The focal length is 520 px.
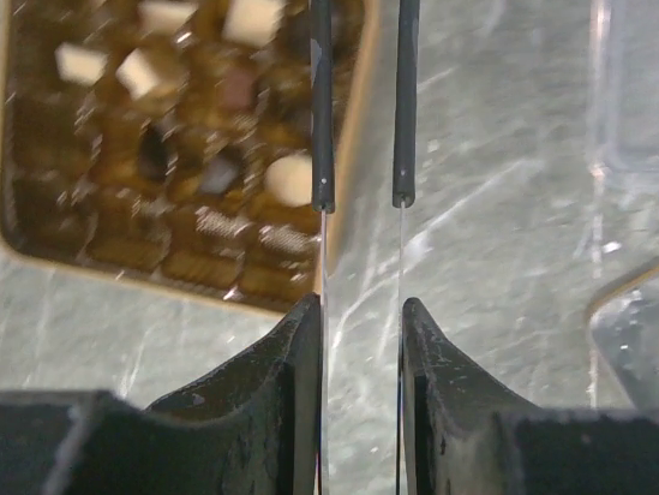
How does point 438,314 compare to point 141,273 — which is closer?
point 141,273

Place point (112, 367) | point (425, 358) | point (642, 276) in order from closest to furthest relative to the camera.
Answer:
point (425, 358)
point (642, 276)
point (112, 367)

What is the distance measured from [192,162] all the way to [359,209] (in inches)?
4.02

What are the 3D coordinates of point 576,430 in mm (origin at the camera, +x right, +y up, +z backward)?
(16, -12, -32)

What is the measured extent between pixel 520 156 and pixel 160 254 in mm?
217

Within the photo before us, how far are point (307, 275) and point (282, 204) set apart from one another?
4.4 centimetres

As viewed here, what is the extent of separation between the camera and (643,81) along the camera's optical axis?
283 millimetres

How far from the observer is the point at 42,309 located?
37.4 centimetres

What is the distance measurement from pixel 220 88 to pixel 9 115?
11.1cm

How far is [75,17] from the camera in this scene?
0.907ft

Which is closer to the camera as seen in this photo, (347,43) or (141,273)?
(347,43)

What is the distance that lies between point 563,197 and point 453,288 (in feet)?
0.292

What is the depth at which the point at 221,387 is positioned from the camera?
8.4 cm

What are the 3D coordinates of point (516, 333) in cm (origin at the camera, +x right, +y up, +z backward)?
(12.3, -5.6, -32.7)

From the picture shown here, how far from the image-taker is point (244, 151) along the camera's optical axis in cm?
28.4

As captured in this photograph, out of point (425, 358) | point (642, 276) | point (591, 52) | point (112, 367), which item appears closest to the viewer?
point (425, 358)

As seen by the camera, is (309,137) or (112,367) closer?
(309,137)

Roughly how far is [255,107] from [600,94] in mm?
200

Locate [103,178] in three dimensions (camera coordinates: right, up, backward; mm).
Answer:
(-120, 37, -293)

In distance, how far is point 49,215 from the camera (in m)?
0.305

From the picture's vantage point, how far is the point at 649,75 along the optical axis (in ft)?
0.926

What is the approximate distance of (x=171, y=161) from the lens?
0.286 meters

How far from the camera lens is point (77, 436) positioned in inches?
1.40
